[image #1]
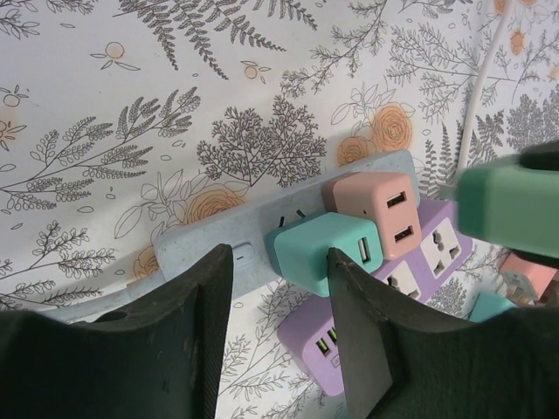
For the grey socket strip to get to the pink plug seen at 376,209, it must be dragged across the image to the right.
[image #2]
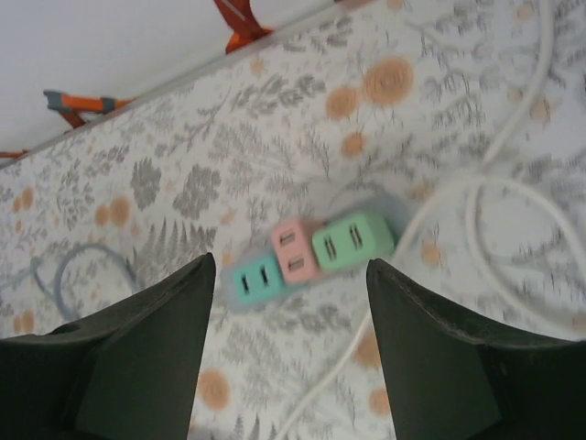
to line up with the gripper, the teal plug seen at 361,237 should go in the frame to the left.
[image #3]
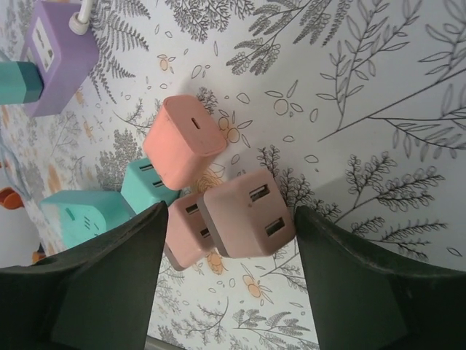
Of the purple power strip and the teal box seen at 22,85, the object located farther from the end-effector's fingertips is the teal box.
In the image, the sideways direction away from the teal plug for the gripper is right.
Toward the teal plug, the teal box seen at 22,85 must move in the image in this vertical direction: down.
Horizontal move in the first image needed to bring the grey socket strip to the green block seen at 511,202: right.
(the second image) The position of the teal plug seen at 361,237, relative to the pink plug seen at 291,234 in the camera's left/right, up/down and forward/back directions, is 4 cm to the right, 0 cm down and 3 cm back.
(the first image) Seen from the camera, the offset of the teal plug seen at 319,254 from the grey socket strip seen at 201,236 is 6 cm to the right, 1 cm down and 2 cm back.
